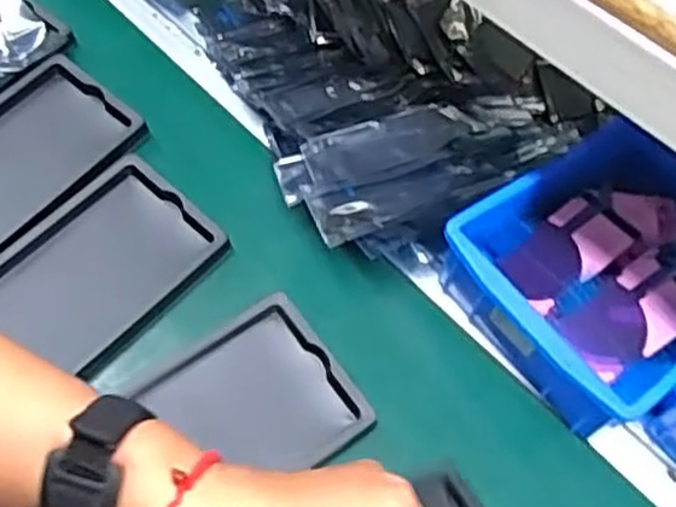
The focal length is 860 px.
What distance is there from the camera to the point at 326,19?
58.6 centimetres

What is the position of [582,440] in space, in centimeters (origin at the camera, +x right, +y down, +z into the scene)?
(13.1, 10.0, 50.4)

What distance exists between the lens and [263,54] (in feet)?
1.934

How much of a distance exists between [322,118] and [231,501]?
267 mm

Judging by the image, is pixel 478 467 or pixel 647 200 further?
pixel 647 200

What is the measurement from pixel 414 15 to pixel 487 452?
278mm

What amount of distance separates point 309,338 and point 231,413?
0.200 ft

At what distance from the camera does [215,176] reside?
0.548m

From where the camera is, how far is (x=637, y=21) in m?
0.356

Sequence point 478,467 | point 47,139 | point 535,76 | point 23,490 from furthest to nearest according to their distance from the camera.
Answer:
point 535,76
point 47,139
point 478,467
point 23,490

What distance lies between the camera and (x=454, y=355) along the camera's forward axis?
516 millimetres

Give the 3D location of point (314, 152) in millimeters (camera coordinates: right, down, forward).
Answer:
(-15, -63, 530)

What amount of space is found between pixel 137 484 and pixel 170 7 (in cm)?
39.2

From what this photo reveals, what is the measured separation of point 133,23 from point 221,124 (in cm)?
11.5

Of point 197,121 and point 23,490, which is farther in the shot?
point 197,121

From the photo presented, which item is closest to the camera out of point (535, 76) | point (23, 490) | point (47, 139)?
point (23, 490)

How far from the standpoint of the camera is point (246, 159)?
1.855 ft

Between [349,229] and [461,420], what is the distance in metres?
0.120

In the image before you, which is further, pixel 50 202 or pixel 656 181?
pixel 656 181

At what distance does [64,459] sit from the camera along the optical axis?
0.352 metres

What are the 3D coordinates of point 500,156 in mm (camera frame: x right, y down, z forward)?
(96, -59, 529)

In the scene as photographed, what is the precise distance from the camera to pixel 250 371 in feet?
1.608

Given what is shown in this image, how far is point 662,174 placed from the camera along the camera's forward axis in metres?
0.570
